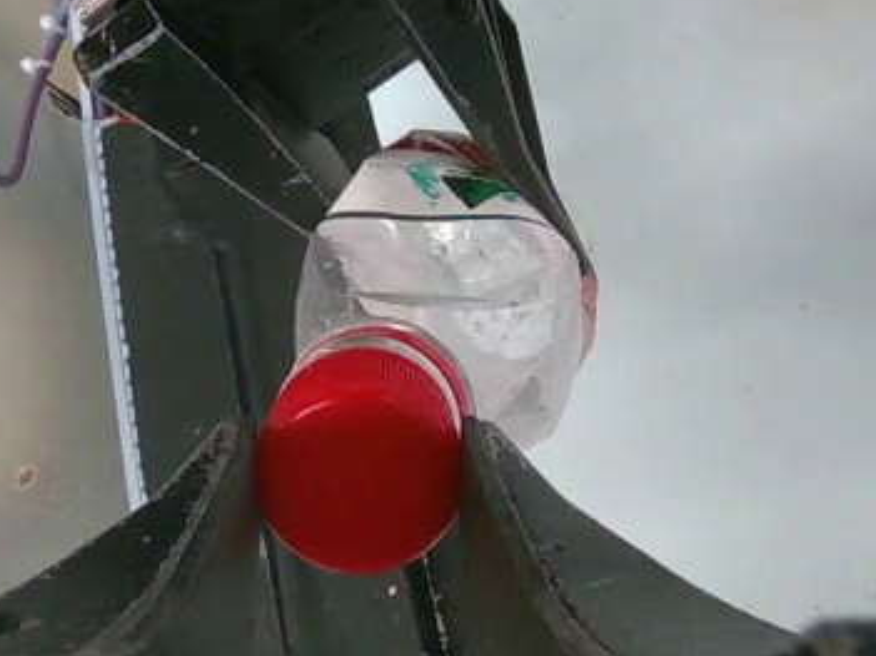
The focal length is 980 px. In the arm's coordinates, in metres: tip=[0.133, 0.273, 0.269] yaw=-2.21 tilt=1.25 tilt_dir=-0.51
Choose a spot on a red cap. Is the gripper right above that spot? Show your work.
Red cap: pixel (355, 467)
Going straight down, the gripper lands at: (362, 435)
Error right in the picture: about 0.003 m
Error up in the picture: about -0.008 m
Picture right, in the arm's axes = (cos(yaw), sin(yaw)) = (cos(-2.21), sin(-2.21)) = (-0.597, -0.803)
Picture up, in the arm's axes = (-sin(yaw), cos(yaw)) = (0.803, -0.597)
Move = error right * picture right + error up * picture up = 0.003 * (-0.597, -0.803) + (-0.008) * (0.803, -0.597) = (-0.008, 0.002) m
Target = tip + move = (0.133, 0.273) + (-0.008, 0.002) = (0.125, 0.275) m
Length of the move = sqrt((-0.008)^2 + 0.002^2) = 0.008 m
Lined up (within 0.02 m)? 0.008 < 0.02, so yes
